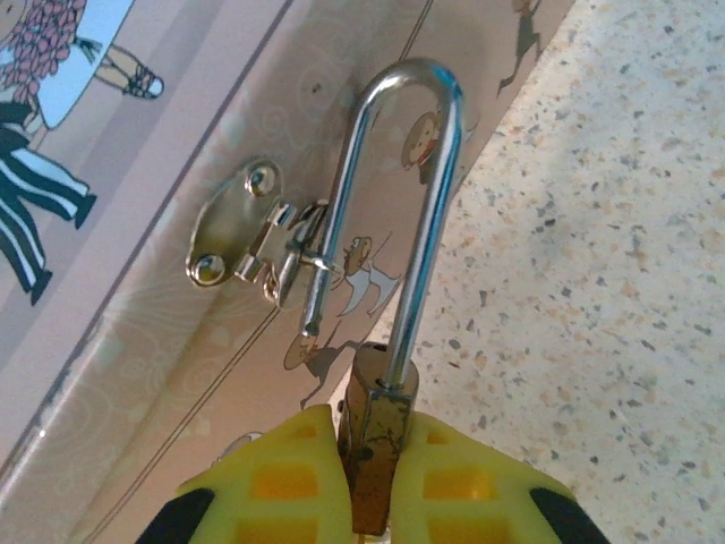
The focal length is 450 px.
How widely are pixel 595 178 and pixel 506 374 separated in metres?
0.06

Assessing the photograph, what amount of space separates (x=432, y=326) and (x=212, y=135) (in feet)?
0.27

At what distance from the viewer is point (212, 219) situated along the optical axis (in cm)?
7.5

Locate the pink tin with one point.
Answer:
(170,340)

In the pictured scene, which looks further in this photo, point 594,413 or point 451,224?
point 451,224

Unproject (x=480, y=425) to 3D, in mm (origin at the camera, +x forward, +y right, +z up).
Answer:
(119, 31, -40)

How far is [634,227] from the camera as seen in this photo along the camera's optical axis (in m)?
0.12

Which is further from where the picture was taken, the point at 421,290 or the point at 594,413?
the point at 594,413

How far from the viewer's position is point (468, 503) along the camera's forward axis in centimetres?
6.1

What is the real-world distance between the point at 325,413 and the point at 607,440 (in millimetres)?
69

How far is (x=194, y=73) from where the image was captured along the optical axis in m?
0.08

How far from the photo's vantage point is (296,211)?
90 mm

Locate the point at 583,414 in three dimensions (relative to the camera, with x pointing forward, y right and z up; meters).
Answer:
(0.110, 0.055, -0.034)

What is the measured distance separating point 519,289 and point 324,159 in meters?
0.07

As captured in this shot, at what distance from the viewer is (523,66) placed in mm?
130

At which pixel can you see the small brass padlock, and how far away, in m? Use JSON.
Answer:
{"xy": [380, 422], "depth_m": 0.075}

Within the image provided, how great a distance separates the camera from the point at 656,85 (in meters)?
0.12

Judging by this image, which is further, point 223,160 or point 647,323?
point 647,323

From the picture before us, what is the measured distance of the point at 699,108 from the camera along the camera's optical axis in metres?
0.12
